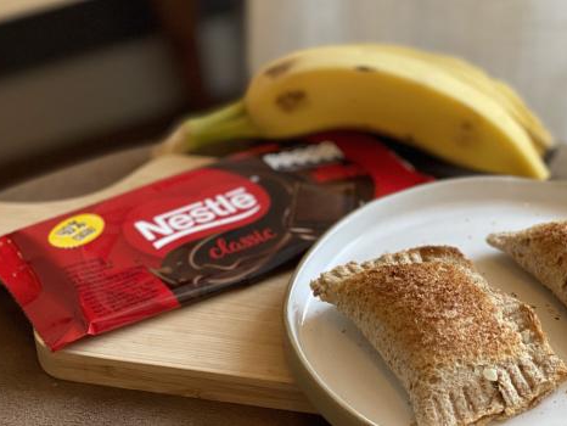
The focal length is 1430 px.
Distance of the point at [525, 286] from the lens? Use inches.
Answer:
20.7 in.
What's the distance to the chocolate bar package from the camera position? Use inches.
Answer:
21.9 in.
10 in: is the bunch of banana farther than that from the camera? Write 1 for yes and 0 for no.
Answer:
1
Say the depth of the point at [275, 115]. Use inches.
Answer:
24.7 in.
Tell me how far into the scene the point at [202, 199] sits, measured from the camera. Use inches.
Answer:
22.9 in.
